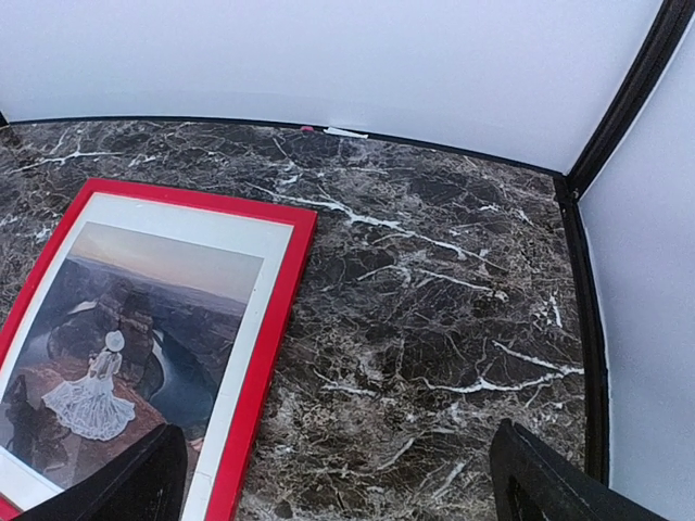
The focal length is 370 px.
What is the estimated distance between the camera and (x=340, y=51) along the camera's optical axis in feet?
1.399

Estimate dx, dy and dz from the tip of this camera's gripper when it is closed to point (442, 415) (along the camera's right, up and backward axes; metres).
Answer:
(0.096, -0.090, -0.220)

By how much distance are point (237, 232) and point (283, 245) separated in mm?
57

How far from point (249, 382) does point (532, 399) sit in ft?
0.902

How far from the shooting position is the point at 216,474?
0.879 feet

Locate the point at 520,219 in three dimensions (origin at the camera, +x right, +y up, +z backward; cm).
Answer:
(23.5, 5.3, -43.7)

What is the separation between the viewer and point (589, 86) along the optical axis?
382mm

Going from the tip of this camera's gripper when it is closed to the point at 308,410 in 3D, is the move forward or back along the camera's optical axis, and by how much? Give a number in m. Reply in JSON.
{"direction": "forward", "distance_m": 0.221}

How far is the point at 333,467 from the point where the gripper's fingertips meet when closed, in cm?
23.2

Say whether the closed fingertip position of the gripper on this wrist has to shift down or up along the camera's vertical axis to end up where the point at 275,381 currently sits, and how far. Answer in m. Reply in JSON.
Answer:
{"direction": "down", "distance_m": 0.059}

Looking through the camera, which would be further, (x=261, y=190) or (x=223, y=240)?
(x=261, y=190)

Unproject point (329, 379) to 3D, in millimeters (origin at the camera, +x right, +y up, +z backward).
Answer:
(-8, -109, -331)

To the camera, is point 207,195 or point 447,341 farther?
point 207,195

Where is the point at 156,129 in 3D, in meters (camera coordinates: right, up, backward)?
(-0.284, 0.207, -0.513)

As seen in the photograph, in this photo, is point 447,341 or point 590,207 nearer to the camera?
point 447,341

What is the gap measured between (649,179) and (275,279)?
471 millimetres

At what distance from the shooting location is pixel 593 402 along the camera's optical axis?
0.328 metres

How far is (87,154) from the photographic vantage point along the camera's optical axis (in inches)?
19.23

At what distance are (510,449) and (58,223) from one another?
1.840 feet

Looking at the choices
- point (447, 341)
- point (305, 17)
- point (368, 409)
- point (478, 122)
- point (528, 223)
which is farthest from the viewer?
point (478, 122)

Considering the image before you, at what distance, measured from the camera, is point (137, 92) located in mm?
514

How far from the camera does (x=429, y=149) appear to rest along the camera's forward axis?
0.497m

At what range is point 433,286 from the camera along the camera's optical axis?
1.260 feet

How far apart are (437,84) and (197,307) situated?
40.1 cm

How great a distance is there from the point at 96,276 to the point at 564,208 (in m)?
0.615

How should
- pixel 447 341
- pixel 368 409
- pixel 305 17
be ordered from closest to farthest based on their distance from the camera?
1. pixel 368 409
2. pixel 447 341
3. pixel 305 17

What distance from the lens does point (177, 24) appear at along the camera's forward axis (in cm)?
40.9
